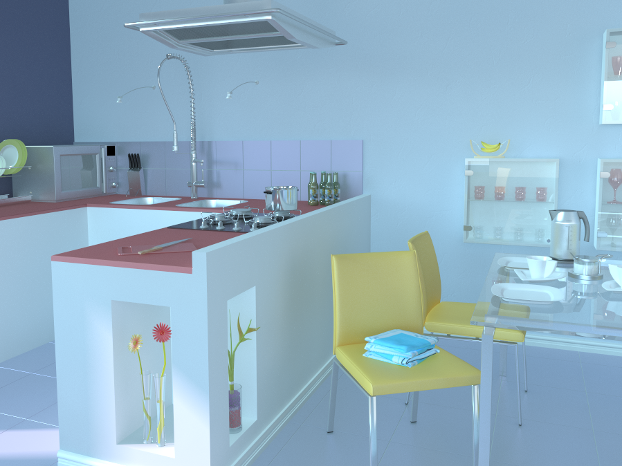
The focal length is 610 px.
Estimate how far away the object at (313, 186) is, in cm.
349.8
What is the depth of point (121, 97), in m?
3.957
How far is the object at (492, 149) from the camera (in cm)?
326.2
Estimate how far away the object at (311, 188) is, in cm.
356.3
